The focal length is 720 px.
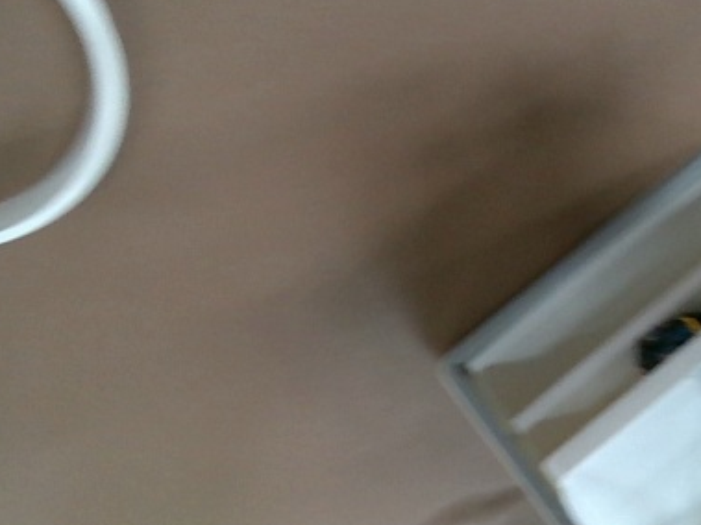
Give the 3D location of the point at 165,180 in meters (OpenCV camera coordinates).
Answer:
(-0.096, -0.043, 0.386)

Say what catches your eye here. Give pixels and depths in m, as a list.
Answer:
- drawer [631, 400]: 0.314 m

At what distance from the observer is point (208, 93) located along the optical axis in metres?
0.369

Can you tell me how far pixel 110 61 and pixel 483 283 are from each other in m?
0.297

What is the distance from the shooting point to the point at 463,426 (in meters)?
0.609

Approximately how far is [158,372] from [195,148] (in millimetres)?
151

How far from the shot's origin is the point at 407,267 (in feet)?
1.585

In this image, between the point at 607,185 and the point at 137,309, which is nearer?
the point at 137,309

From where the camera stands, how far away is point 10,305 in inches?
15.49

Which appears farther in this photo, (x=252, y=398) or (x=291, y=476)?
(x=291, y=476)

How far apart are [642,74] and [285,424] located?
0.347 m

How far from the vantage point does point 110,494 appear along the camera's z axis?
49.6 cm

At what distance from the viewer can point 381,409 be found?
555 mm

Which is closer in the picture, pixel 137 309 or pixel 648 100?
pixel 137 309

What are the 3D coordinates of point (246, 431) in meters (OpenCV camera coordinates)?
(-0.073, 0.120, 0.512)

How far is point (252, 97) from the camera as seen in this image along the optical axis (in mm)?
378

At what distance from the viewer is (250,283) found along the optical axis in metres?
0.442

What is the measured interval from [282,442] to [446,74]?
289 mm
